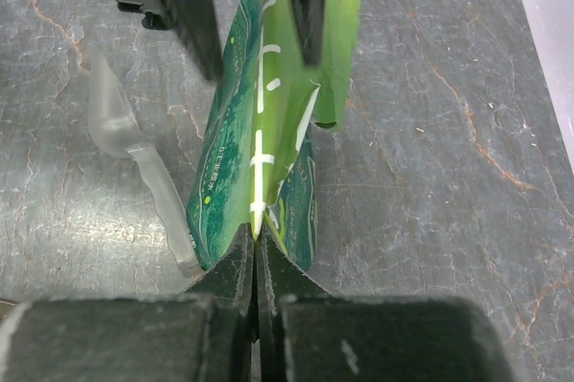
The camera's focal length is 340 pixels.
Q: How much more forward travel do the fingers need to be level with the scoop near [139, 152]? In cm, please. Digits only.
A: 13.9
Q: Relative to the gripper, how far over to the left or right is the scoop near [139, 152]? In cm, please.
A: 10.4 to the left
